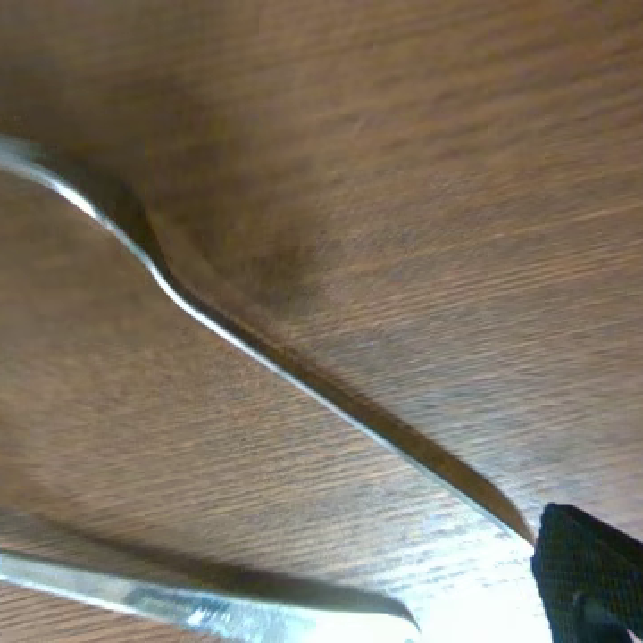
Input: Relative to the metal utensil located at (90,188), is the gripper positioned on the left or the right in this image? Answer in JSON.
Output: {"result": "right"}
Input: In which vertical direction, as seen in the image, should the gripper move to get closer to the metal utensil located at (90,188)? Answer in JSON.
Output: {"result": "up"}
